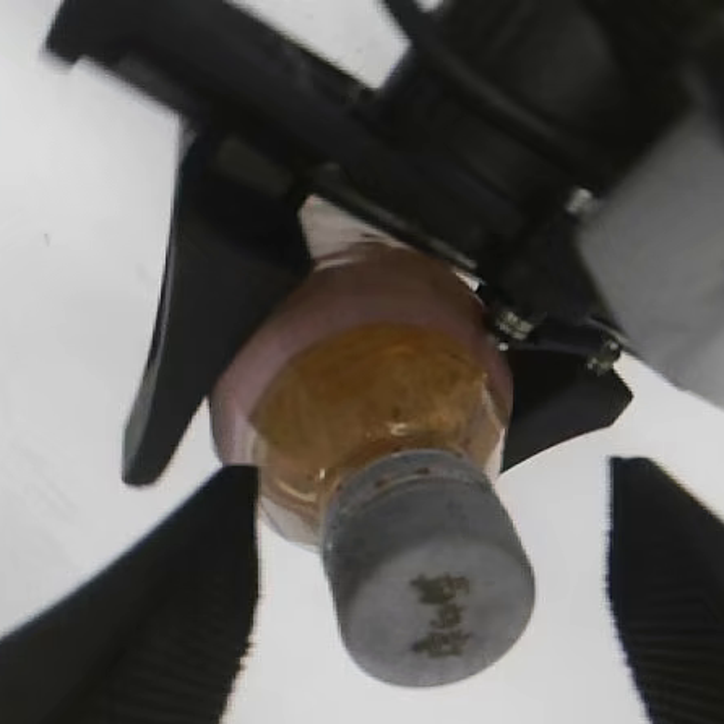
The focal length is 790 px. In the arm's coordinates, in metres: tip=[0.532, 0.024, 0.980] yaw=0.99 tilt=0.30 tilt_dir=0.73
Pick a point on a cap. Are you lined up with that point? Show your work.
Cap: at (430, 575)
Spot straight below the gripper: (439, 527)
Offset right in the image ≈ -0.006 m
Offset up in the image ≈ 0.005 m (as if seen from straight overhead; perspective puts the point's pixel below the landing spot)
Image right, in the arm's axes = (cos(yaw), sin(yaw)) = (cos(0.99), sin(0.99)) = (0.549, 0.836)
Image up, in the arm's axes = (-sin(yaw), cos(yaw)) = (-0.836, 0.549)
Move = offset right × image right + offset up × image up = -0.006 × (0.549, 0.836) + 0.005 × (-0.836, 0.549) = (-0.007, -0.002) m
Goal = tip + move = (0.532, 0.024) + (-0.007, -0.002) = (0.525, 0.022) m
Distance to move = √((-0.007)² + (-0.002)²) = 0.007 m
Lined up (within 0.02 m)? 0.007 < 0.02, so yes
